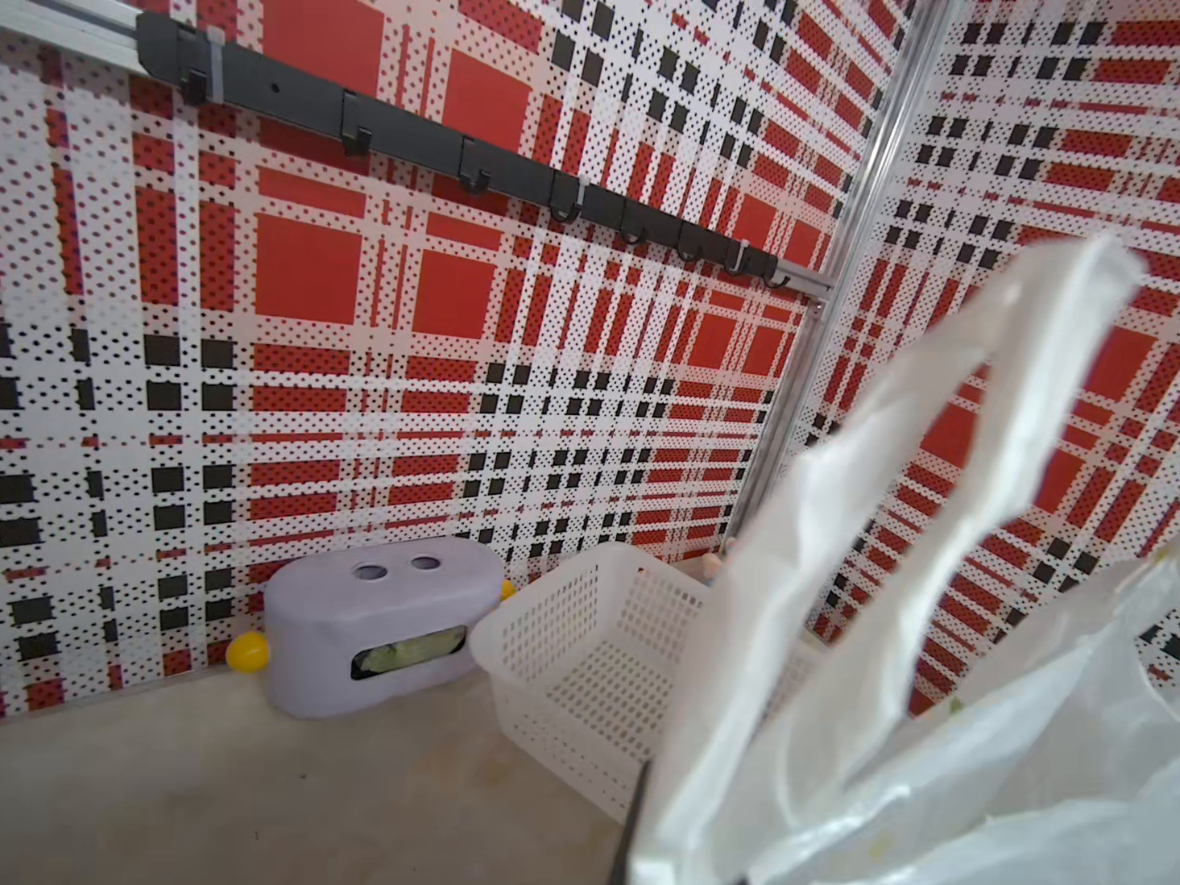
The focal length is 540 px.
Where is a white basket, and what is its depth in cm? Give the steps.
Location: (580, 642)
Opposite edges: (534, 757), (625, 544)
Size in the image = sqrt((625 - 534)^2 + (757 - 544)^2) = 232 px
True size ≈ 24.8 cm
Distance = focal length * true size / size in the image = 540 * 24.8 / 232 = 57.7 cm
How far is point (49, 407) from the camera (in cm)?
36.7
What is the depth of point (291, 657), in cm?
44.2
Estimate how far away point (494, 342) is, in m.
0.56
